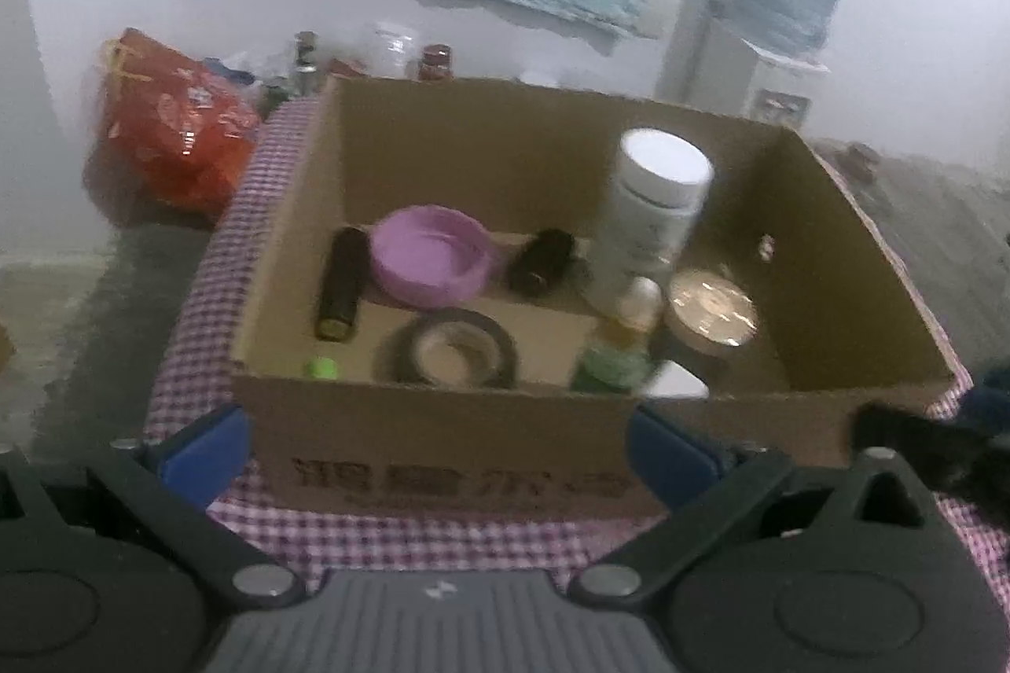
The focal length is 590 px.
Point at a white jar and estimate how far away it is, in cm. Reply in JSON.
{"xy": [655, 215], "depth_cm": 31.1}
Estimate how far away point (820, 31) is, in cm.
109.8
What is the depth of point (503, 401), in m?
0.194
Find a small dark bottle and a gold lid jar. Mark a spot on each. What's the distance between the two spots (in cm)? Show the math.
Small dark bottle: at (538, 258), depth ≈ 38.7 cm
Gold lid jar: at (710, 305), depth ≈ 32.7 cm
Difference across the image ≈ 10.1 cm
Depth difference = 38.7 − 32.7 = 6.0 cm
Total distance = √(difference across the image² + depth difference²) = √(10.1² + 6.0²) = 11.7 cm
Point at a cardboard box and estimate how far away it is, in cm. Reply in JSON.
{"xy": [455, 467], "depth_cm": 22.2}
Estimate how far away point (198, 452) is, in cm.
10.6
